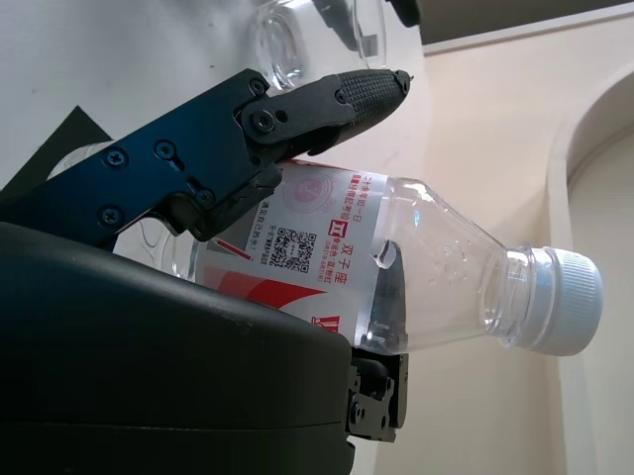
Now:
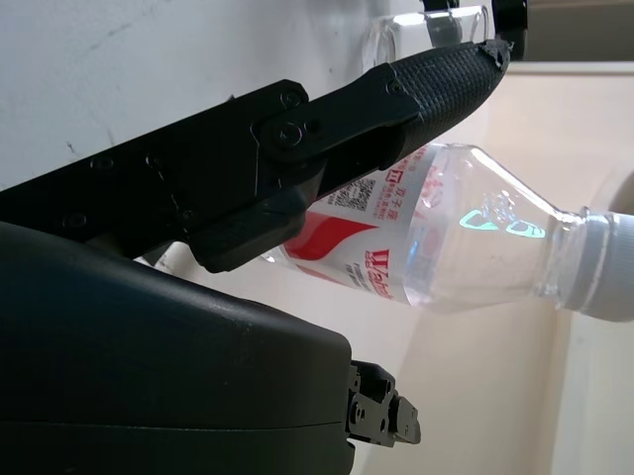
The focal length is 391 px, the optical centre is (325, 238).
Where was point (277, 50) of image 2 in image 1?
[135, 49]
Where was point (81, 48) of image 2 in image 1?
out of view
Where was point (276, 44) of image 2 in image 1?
[132, 42]
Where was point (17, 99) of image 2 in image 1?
out of view
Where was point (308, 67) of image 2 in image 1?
[183, 65]
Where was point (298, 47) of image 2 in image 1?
[164, 44]
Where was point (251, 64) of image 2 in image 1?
[100, 67]
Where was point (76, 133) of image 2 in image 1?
out of view
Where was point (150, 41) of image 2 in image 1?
out of view
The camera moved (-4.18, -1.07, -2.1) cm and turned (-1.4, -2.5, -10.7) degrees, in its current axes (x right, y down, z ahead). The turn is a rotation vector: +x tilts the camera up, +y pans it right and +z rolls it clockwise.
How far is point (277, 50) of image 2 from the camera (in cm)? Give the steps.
In image 1: (135, 49)
Lens distortion: small
Without the rotation = (135, 49) rotated by (1.4, 2.5, 10.7) degrees = (192, 10)
Shift in x = 192 − 277 = -85 px
Pixels from centre = 192 − 325 = -133 px
Depth = (focal length × move right − pixels from centre × move ahead) ÷ shift = (391 × (-4.18) − (-133) × (-2.1)) ÷ (-85) = (-1634.38 − 279.3) ÷ (-85) = -1913.68 ÷ (-85) = 22.5 cm
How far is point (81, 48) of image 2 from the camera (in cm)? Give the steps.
In image 1: out of view, so can't triangulate
Depth by eye ≈ 13.2 cm
